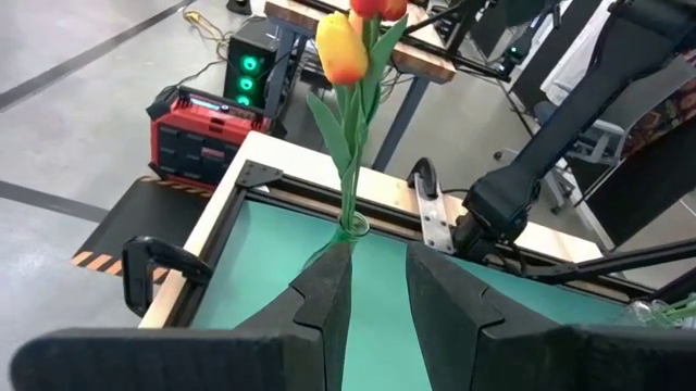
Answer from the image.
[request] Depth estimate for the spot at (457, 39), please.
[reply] approximately 1.49 m
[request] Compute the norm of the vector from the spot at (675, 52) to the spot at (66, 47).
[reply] approximately 2.82 m
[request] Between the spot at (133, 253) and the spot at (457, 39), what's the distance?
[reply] approximately 1.50 m
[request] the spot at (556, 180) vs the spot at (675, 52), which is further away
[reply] the spot at (556, 180)
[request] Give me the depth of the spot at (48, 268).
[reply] approximately 1.17 m
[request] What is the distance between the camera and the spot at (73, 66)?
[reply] approximately 2.01 m
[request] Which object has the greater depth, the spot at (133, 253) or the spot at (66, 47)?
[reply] the spot at (66, 47)
